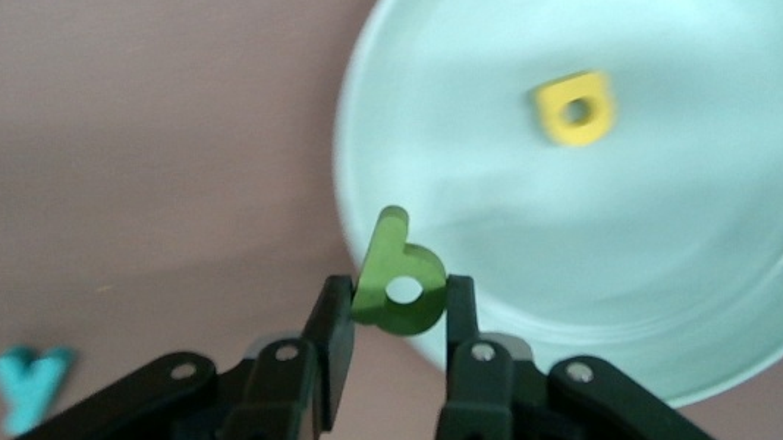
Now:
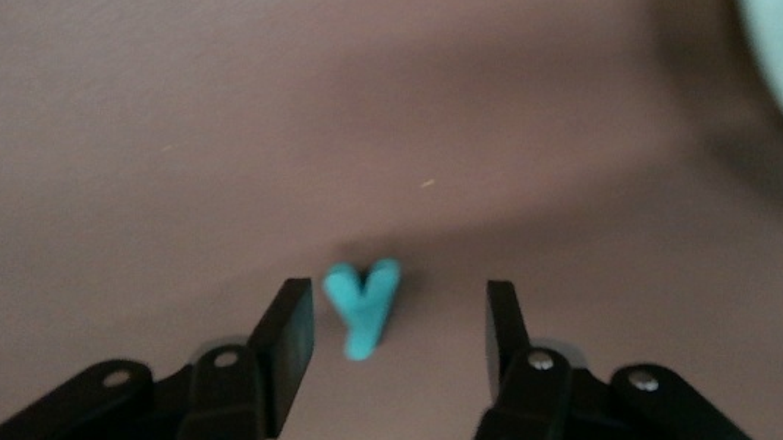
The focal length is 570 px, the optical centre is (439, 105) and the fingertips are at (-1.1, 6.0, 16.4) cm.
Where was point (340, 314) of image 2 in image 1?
[2, 394]
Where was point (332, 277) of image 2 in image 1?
out of view
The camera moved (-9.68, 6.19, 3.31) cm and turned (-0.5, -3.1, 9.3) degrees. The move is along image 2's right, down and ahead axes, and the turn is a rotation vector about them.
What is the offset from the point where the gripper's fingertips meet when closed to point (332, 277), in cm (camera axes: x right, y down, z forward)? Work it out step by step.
In image 1: out of view, so can't triangulate
Estimated depth ≈ 18.6 cm
Right of the camera = (x - centre x) * depth / focal length = (332 - 439) * 18.6 / 570 = -3.5 cm
Down from the camera = (y - centre y) * depth / focal length = (277 - 105) * 18.6 / 570 = 5.6 cm
From the fingertips = (right, down, depth) - fingertips = (-3.5, 5.6, 18.6) - (-1.1, 6.0, 16.4) = (-2.4, -0.4, 2.2) cm
Between the fingers? no
